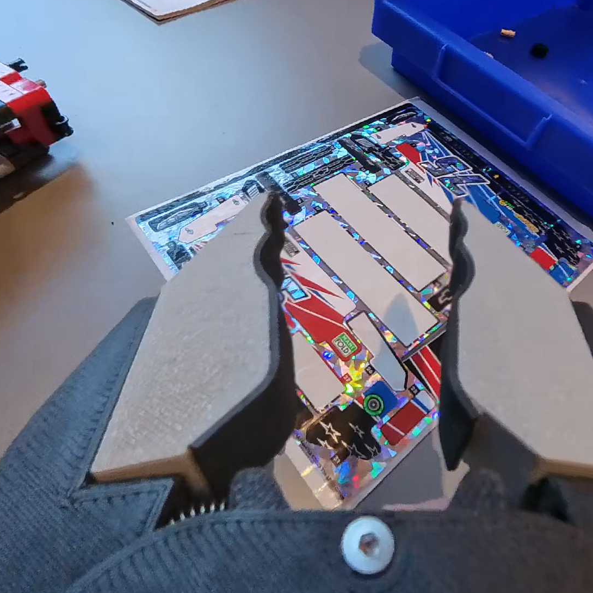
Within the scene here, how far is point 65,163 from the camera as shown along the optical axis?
0.785 feet

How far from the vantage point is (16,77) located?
0.653 feet

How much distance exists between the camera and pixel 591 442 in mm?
62

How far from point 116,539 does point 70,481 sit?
0.012 meters

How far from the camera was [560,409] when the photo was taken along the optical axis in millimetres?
66

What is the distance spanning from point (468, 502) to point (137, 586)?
0.129ft

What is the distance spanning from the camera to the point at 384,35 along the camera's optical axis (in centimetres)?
26.6

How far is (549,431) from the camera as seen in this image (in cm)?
6.4

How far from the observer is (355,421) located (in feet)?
0.571

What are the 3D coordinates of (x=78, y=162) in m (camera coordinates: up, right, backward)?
(0.071, -0.108, -0.240)

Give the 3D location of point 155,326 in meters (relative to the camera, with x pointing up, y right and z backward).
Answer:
(-0.005, -0.026, -0.092)

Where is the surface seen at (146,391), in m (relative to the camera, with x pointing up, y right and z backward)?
(-0.015, -0.023, -0.079)

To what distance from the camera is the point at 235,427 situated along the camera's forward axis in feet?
0.236

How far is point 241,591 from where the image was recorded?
52mm
